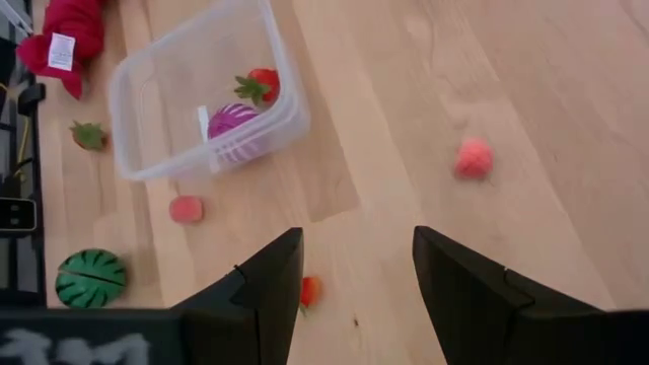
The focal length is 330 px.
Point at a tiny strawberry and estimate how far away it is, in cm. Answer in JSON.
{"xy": [311, 284], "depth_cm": 28.4}
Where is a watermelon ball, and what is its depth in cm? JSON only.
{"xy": [91, 278], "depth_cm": 32.6}
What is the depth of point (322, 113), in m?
0.315
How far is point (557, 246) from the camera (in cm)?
23.0
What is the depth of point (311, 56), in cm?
33.0
